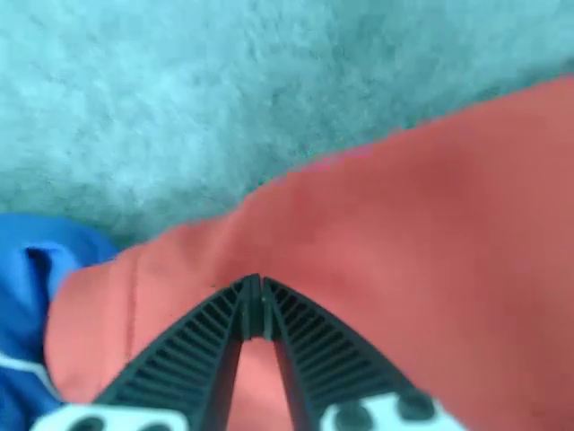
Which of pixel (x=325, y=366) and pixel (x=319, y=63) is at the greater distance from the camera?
Pixel (x=319, y=63).
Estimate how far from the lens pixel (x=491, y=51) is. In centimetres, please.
Approximately 14.4 centimeters.
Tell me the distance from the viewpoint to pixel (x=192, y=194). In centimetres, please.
Approximately 16.1 centimeters.
